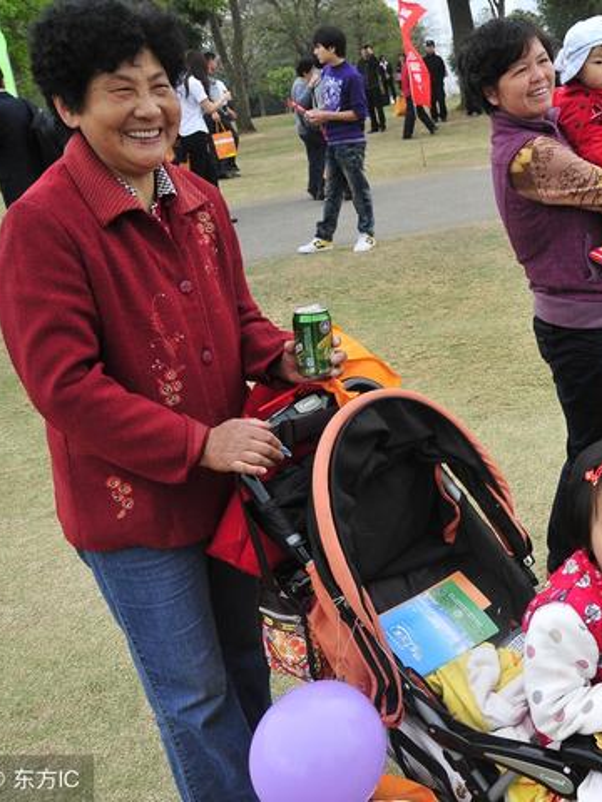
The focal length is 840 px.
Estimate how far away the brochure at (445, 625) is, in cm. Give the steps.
Endpoints: (392, 651), (487, 598)
Real size: about 26.8 cm
Size in pixels = sqrt((487 - 392)^2 + (651 - 598)^2) = 109 px
Distance from the camera = focal length * real size / size in pixels = 840 * 26.8 / 109 = 206.5 cm
